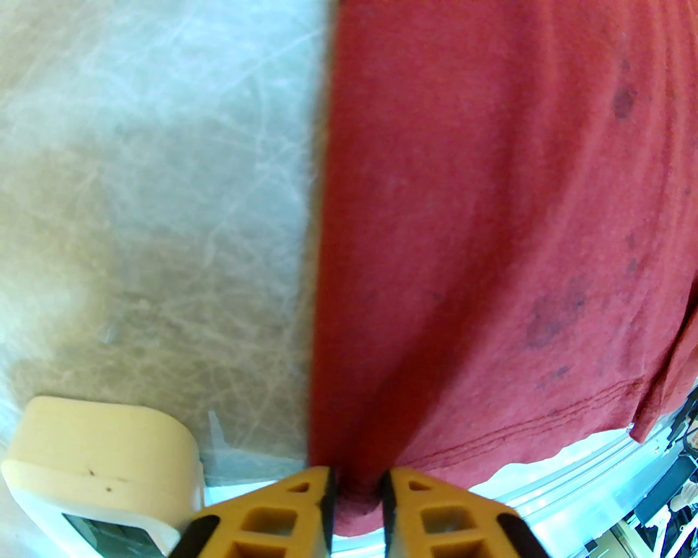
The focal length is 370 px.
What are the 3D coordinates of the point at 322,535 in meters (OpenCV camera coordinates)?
(-0.005, 0.048, 0.059)

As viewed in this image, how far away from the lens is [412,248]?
0.063 meters

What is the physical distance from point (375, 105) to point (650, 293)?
4.37 inches

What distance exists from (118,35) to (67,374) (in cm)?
7.2

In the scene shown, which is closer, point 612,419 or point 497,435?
point 497,435

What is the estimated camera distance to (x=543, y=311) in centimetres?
7.9

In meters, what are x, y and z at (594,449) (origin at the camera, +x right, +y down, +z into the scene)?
(0.143, 0.093, 0.159)

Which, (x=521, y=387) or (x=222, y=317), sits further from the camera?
(x=521, y=387)

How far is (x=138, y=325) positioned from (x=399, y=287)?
0.051 m

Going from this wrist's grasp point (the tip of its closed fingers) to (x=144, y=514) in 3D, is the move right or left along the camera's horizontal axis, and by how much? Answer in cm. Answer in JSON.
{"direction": "left", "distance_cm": 3.3}

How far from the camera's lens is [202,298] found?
0.210 ft

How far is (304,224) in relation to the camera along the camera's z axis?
6.2 cm

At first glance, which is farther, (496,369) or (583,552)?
(583,552)

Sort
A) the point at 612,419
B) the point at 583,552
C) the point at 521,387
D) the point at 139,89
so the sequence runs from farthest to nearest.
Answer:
the point at 583,552
the point at 612,419
the point at 521,387
the point at 139,89

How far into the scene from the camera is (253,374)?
7.5 centimetres

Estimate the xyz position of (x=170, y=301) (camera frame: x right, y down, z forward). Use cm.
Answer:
(-3.3, 0.2, 6.2)

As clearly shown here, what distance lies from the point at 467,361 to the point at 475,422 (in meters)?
0.026

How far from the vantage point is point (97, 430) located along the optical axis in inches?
2.37

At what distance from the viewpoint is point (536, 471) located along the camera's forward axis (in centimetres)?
14.2

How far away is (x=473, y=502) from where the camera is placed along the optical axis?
0.211ft

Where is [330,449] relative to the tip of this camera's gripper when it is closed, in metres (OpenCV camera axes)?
(0.001, -0.007, -0.009)

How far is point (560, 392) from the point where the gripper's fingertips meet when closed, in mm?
73

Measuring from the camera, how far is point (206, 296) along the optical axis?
64mm

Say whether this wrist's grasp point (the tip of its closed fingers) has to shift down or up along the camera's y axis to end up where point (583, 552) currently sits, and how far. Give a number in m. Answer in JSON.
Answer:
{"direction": "down", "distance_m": 0.488}

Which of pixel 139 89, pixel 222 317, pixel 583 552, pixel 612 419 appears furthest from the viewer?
pixel 583 552

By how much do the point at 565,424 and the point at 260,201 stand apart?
12.1 centimetres

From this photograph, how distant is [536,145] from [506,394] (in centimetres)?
6.3
